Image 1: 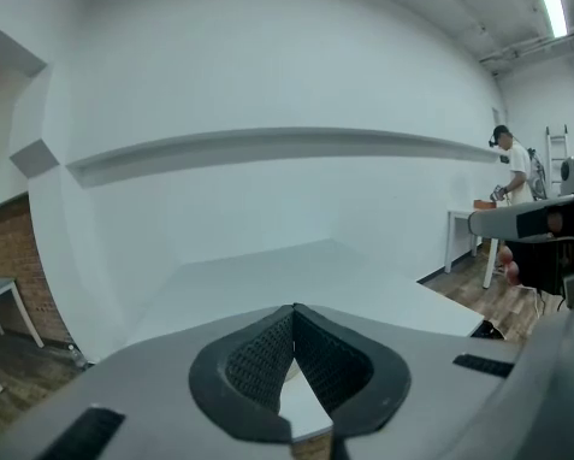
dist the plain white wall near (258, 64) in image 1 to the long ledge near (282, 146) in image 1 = 53.3 cm
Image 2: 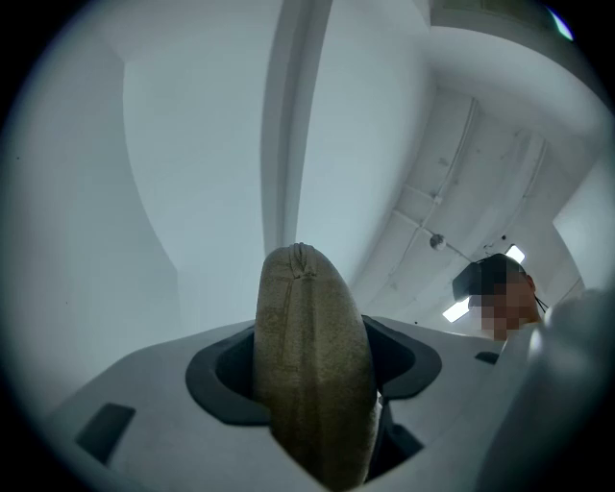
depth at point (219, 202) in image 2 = 66.4 cm
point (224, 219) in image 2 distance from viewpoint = 73.8 cm
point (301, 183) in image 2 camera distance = 72.0 cm
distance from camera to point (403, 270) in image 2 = 222.8 cm
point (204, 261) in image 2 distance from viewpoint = 80.5 cm
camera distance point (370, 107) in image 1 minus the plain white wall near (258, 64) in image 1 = 23.8 cm
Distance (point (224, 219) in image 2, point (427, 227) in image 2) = 227.0 cm
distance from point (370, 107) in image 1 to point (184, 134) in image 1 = 121.6 cm
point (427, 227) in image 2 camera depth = 168.3 cm
